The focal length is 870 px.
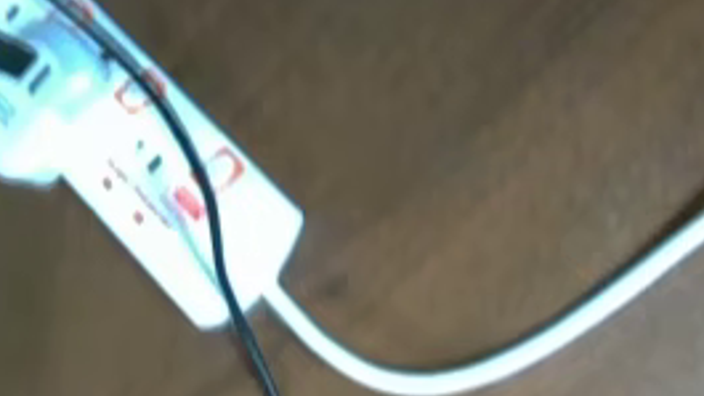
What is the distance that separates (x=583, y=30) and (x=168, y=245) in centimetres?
20.0

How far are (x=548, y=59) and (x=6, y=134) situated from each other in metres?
0.235

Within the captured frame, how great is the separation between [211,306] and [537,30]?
0.185m

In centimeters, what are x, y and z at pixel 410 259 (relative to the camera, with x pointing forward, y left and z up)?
(38.0, -2.4, -2.7)

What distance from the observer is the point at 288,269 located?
389 millimetres

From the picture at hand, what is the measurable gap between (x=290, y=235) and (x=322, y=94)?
6.7 cm

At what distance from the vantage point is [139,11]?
42.3cm

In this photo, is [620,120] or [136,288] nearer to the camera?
[620,120]

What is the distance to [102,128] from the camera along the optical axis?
387 mm

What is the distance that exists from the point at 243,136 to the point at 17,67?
0.344 ft

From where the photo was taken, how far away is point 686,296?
1.179 ft

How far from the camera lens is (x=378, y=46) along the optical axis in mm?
398

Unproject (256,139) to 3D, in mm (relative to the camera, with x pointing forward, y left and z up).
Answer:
(401, 45, 27)

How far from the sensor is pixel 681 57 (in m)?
0.375

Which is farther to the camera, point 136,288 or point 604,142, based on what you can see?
point 136,288

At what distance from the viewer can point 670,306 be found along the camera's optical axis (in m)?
0.359

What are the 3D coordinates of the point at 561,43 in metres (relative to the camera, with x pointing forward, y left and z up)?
(0.383, -0.087, 0.064)

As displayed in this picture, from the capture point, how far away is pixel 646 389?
35.6cm

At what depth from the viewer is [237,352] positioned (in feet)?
1.271

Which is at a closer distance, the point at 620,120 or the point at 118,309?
the point at 620,120

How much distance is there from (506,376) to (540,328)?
2.4 centimetres
